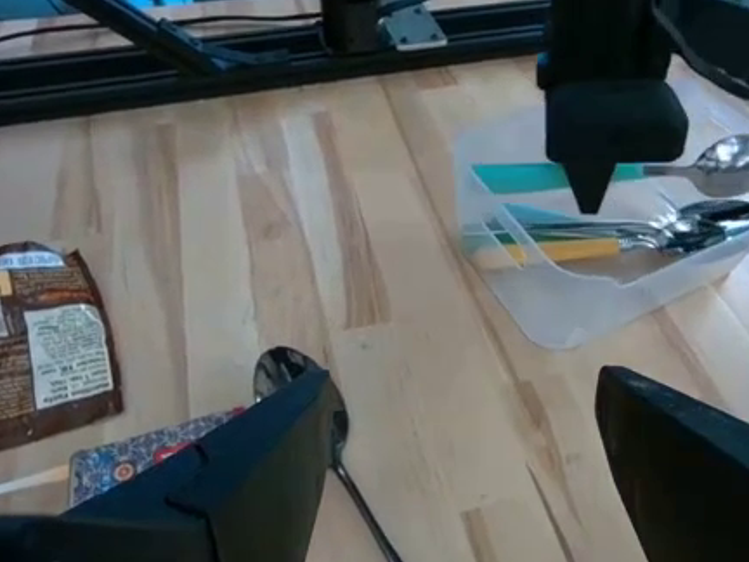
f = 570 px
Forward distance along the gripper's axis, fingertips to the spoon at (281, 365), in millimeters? 180 mm
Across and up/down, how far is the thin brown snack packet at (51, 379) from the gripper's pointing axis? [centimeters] Left 22.5 cm, then down 9.8 cm
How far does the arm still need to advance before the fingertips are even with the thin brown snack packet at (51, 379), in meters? 0.190 m
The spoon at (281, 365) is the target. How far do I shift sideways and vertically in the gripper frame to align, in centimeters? Left 8.8 cm, then down 8.4 cm
